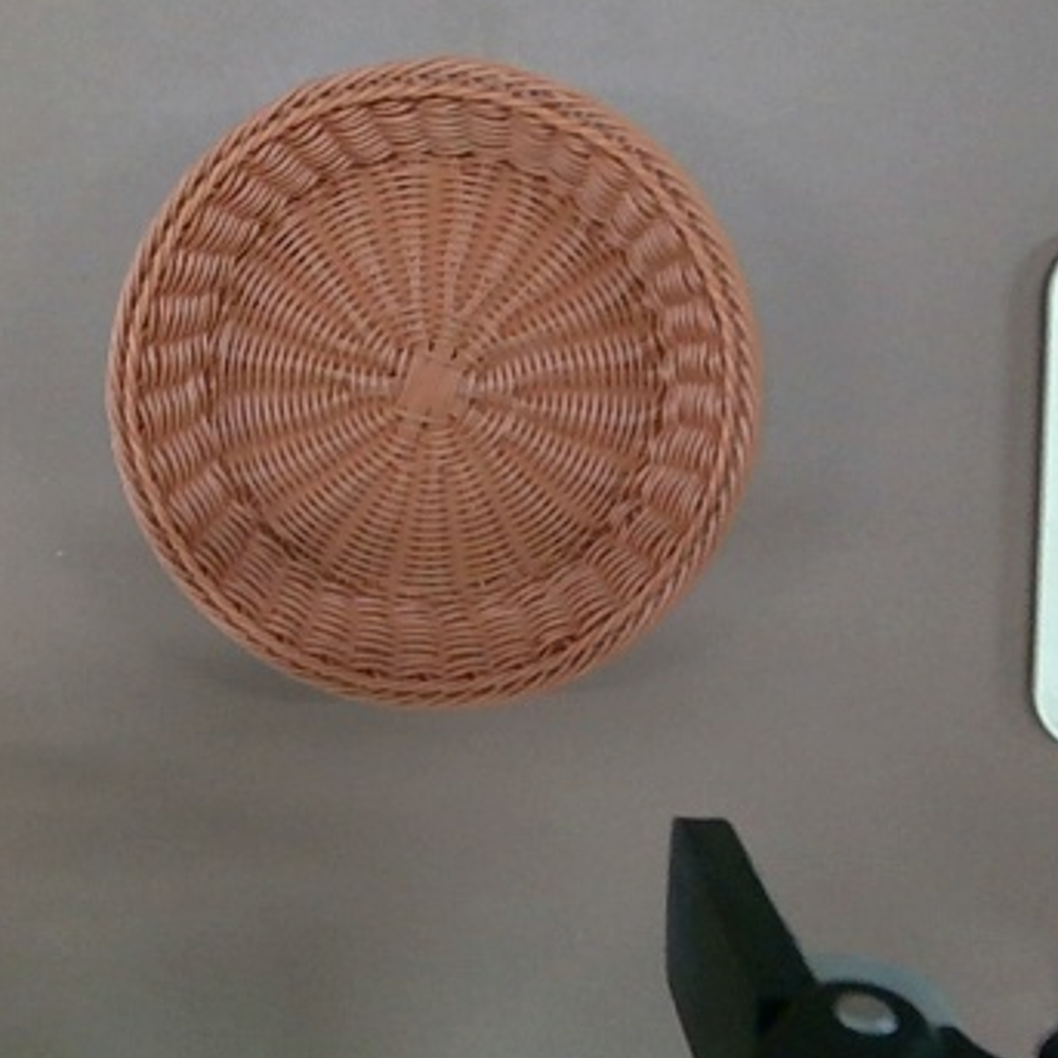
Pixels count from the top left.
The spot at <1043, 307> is 0 in above the table.
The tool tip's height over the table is 17 in.
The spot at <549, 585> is 1 in above the table.
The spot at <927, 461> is 0 in above the table.
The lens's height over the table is 23 in.
